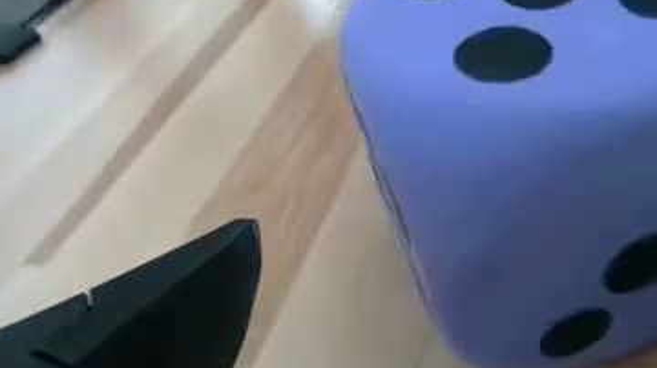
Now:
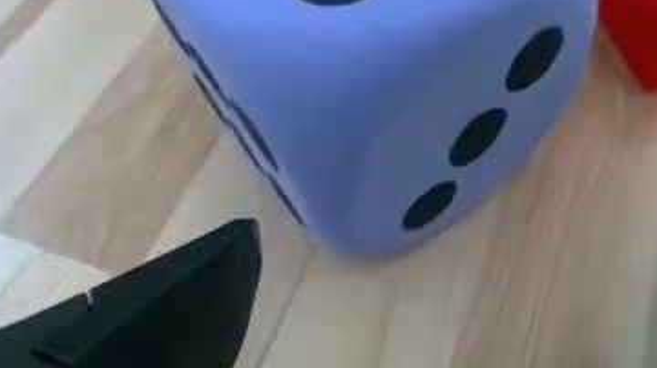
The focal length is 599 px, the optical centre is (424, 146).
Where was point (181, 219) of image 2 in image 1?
[286, 326]
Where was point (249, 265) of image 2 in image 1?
on the gripper
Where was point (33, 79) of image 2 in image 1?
[129, 217]
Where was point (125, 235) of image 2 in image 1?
hidden
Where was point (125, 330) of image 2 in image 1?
on the gripper
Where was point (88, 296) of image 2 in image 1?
on the gripper
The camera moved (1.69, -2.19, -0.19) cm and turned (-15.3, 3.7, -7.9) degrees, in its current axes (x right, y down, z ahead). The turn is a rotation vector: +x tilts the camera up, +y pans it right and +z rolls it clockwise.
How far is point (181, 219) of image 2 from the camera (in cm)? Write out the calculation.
Same point in image 1: (286, 326)
Lens distortion: small
Without the rotation = (286, 326) rotated by (15.3, -3.7, 7.9) degrees = (238, 140)
Shift in y = 140 − 219 = -79 px
Pixels from centre = 140 − 146 = -6 px
Depth = (focal length × move down − pixels from centre × move ahead) ÷ shift = (599 × (-2.19) − (-6) × (-0.19)) ÷ (-79) = (-1311.81 − 1.14) ÷ (-79) = -1312.95 ÷ (-79) = 16.6 cm
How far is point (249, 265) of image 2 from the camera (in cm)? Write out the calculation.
Same point in image 1: it moves with the camera, so can't triangulate
Depth by eye ≈ 10.4 cm
